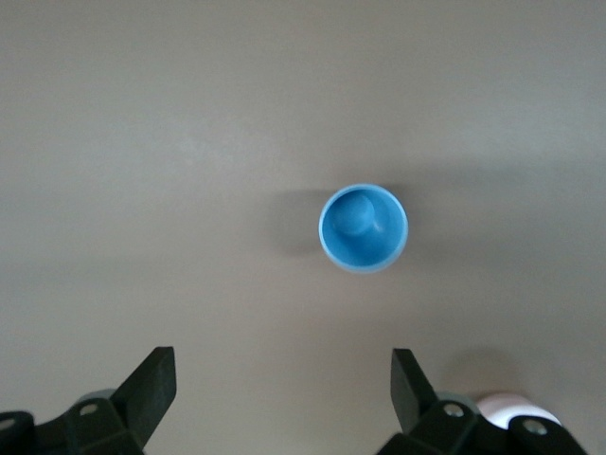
measured depth of the spot at (327, 357) = 0.471 m.
measured depth of the spot at (537, 161) = 0.425 m.
measured depth of the spot at (320, 258) = 0.450 m.
measured depth of the pink bowl located at (515, 408) = 0.454 m.
measured depth of the spot at (329, 306) = 0.460 m.
measured depth of the spot at (377, 205) = 0.416 m.
the spot at (387, 428) depth estimate = 0.486 m.
d(the spot at (327, 357), the pink bowl located at (515, 408)) = 0.242 m.
